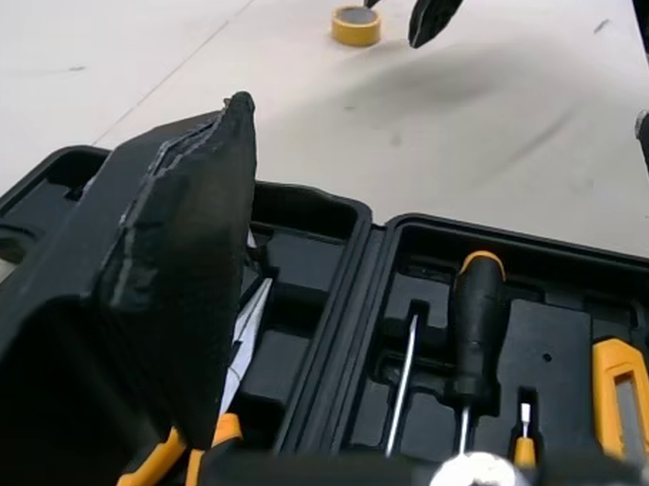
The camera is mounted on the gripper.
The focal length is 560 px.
Before the grasp: does the tape roll at (355, 24) fit within a 0.03 m grip aperture?
No
